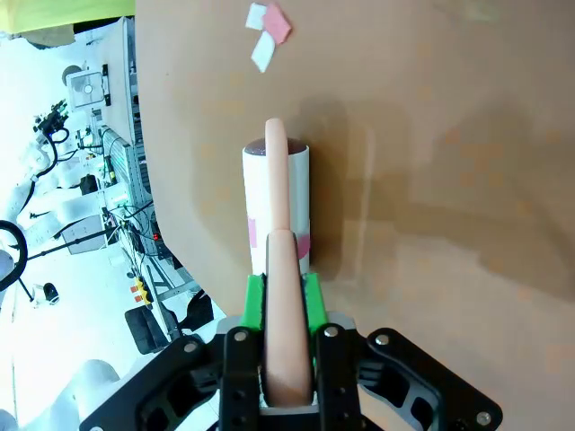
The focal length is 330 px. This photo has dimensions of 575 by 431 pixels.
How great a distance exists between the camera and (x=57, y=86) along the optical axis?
10.247ft

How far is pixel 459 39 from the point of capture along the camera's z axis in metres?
0.115

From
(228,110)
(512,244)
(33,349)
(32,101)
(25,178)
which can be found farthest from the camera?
(32,101)

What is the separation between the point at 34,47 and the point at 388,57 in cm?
476.8

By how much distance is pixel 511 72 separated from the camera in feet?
0.334

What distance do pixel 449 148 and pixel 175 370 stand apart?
0.145 metres

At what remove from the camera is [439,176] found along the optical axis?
14.7 centimetres

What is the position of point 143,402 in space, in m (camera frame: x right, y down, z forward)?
(-0.042, 0.052, 0.077)

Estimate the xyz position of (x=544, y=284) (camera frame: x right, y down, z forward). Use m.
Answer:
(0.114, 0.028, 0.112)

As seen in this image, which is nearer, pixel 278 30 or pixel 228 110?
pixel 278 30

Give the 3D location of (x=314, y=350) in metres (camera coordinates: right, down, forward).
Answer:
(0.009, 0.045, 0.108)

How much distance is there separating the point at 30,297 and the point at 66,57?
129.45 inches

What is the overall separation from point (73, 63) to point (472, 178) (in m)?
4.755

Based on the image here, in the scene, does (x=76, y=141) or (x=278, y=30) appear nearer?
(x=278, y=30)

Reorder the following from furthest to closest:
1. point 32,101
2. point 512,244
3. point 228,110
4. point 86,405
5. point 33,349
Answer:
point 32,101 > point 33,349 > point 86,405 > point 228,110 > point 512,244

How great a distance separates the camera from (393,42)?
5.62 inches

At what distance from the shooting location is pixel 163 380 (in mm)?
87

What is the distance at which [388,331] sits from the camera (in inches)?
4.28

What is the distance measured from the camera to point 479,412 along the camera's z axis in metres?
0.070

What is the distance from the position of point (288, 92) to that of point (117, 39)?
1.534m

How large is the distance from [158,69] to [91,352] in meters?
3.244

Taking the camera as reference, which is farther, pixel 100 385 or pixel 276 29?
pixel 100 385

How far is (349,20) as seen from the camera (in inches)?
6.23
